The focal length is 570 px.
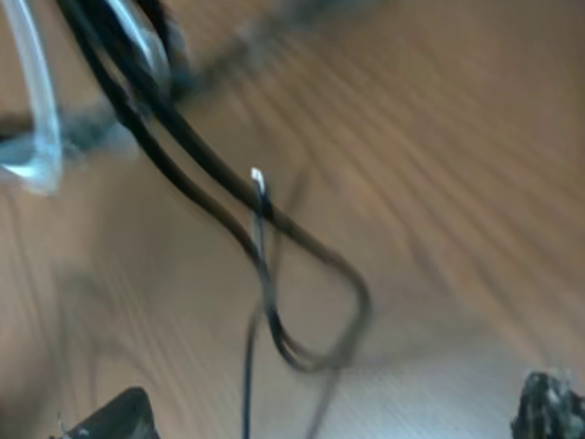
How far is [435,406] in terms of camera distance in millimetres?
274

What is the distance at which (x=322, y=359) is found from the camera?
323 mm

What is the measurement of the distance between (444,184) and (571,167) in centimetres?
6.6

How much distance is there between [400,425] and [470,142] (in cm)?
15.5

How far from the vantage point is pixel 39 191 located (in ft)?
1.96

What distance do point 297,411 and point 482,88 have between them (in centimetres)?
21.1

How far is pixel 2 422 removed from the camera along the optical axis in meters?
0.51

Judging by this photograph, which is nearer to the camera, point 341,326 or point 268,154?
point 341,326

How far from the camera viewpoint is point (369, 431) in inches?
11.49

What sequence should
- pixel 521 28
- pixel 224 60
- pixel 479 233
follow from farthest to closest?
pixel 224 60, pixel 521 28, pixel 479 233

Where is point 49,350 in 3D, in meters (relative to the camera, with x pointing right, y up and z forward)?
(-0.209, -0.114, 0.498)

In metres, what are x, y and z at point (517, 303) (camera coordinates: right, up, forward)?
(0.108, -0.040, 0.265)

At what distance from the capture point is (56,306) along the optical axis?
510 mm

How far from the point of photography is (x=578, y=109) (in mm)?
276

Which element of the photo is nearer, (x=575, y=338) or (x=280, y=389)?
(x=575, y=338)

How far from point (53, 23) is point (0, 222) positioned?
0.26 meters

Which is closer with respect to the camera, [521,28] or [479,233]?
[479,233]

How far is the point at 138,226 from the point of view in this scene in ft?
1.55

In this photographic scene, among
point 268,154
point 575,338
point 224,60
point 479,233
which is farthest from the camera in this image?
point 224,60

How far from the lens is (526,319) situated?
260 millimetres

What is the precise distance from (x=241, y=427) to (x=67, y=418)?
186mm

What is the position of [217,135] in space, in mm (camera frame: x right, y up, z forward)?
(-58, 65, 446)

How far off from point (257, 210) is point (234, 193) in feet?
0.10
